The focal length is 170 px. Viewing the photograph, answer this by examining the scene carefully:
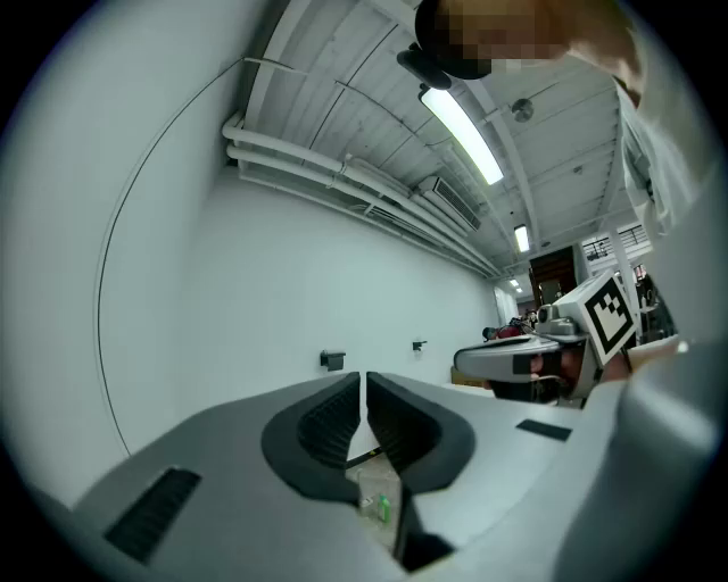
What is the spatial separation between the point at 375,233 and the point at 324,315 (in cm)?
116.9

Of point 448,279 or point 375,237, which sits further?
point 448,279

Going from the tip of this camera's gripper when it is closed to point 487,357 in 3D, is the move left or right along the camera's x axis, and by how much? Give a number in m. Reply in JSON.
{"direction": "right", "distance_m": 0.109}

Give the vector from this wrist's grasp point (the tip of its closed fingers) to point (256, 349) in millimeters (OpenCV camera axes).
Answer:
(-735, 359, 915)

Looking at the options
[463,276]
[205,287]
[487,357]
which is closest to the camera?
[487,357]

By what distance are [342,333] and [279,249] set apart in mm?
877

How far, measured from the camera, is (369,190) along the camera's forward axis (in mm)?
1805

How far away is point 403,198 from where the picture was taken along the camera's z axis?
162.3cm

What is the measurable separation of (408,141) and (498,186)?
135.6 cm

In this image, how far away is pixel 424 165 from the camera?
5.201 ft

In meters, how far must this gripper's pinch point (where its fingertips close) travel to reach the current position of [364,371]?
1.490

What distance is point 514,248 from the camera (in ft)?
9.464

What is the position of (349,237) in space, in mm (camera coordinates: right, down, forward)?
(-141, -549, 1749)

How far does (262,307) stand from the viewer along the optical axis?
1.119 meters

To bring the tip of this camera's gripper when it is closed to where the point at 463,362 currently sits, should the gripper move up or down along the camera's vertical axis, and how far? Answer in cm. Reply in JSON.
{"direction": "down", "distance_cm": 2.1}

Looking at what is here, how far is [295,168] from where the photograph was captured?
1.205 meters

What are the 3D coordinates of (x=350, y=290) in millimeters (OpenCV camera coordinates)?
(-115, 11, 1585)

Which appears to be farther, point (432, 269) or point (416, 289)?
point (432, 269)

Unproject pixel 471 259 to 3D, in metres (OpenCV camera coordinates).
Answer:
(2.034, -0.556, 2.890)

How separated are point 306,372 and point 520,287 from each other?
22.547 ft

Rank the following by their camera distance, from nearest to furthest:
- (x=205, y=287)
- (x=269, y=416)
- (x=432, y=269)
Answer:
(x=269, y=416)
(x=205, y=287)
(x=432, y=269)

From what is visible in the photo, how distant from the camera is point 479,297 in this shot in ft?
11.289

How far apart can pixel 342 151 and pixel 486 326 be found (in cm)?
415.8

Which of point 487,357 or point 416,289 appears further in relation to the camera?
point 416,289

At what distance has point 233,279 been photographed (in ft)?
3.439

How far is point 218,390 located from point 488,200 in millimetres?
3141

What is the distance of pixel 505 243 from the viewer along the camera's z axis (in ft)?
9.726
